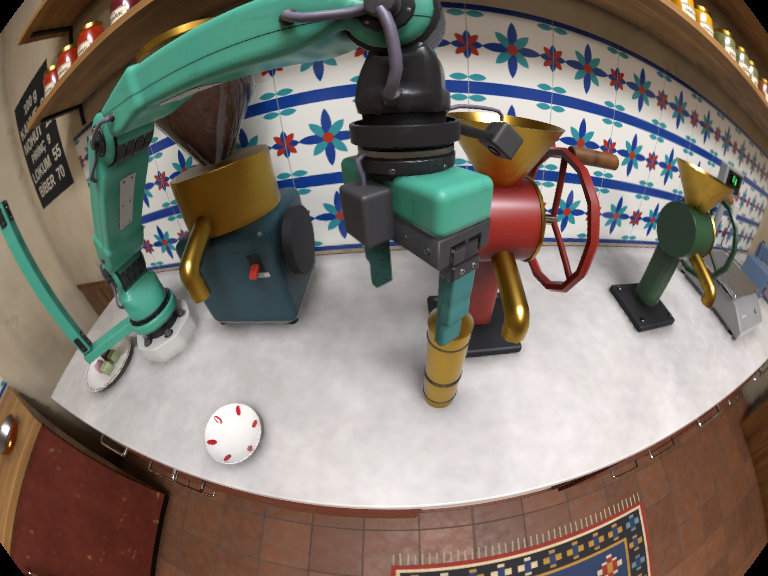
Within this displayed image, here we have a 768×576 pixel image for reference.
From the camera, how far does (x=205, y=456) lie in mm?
329

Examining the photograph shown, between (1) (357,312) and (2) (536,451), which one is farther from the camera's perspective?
(1) (357,312)

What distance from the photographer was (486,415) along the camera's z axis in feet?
1.222

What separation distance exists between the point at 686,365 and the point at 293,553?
1.438 metres

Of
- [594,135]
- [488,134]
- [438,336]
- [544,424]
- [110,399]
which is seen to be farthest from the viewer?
[594,135]

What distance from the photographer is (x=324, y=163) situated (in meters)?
0.584

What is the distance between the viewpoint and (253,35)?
100 millimetres

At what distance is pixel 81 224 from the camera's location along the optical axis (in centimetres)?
62.6

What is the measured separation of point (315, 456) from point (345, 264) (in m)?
0.469

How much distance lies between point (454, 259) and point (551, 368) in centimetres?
39.8

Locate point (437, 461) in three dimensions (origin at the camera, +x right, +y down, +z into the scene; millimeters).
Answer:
(74, 240, 328)

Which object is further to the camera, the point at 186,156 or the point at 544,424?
the point at 186,156

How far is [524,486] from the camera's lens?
0.910ft

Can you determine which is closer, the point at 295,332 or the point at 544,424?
the point at 544,424

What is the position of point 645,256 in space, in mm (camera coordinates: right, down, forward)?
(884, -106, 638)

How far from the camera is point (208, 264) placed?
44.0 centimetres

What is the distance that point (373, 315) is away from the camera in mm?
556

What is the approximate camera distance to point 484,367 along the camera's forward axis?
439mm

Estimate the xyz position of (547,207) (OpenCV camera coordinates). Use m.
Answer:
(0.438, -0.216, 0.634)

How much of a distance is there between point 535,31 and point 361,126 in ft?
2.008

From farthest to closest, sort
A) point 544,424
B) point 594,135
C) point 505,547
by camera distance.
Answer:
point 505,547 > point 594,135 > point 544,424

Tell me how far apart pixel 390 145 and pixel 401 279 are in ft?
1.665

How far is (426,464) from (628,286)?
0.648m
